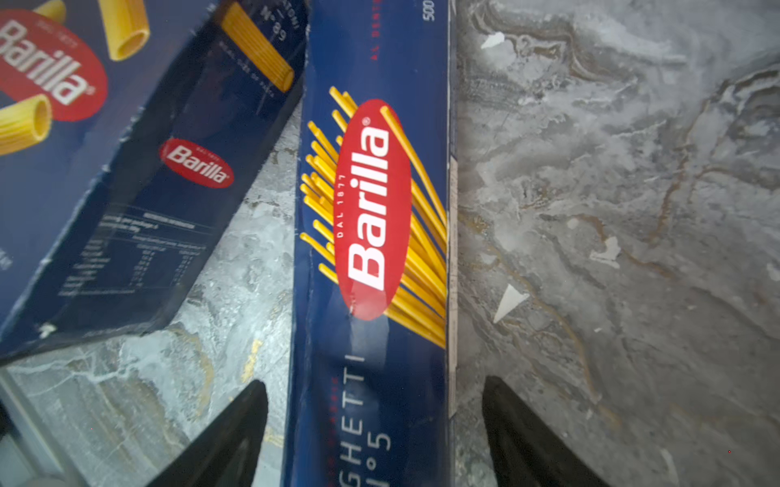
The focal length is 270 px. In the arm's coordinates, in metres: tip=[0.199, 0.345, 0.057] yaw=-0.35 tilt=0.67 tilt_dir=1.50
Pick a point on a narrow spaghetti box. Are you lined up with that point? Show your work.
Narrow spaghetti box: pixel (375, 313)
Spot straight below the gripper: (367, 393)
Error right in the image ≈ 0.002 m
Error up in the image ≈ 0.025 m
Image right, in the arm's axes = (cos(yaw), sin(yaw)) = (cos(-0.35), sin(-0.35)) = (0.939, -0.343)
Image up, in the arm's axes = (-sin(yaw), cos(yaw)) = (0.343, 0.939)
Move = error right × image right + error up × image up = 0.002 × (0.939, -0.343) + 0.025 × (0.343, 0.939) = (0.010, 0.023) m
New position = tip + move = (0.199, 0.345) + (0.010, 0.023) = (0.209, 0.368) m
Length of the move = √(0.010² + 0.023²) = 0.025 m
Lined up (within 0.02 m)? 0.025 ≥ 0.02, so no
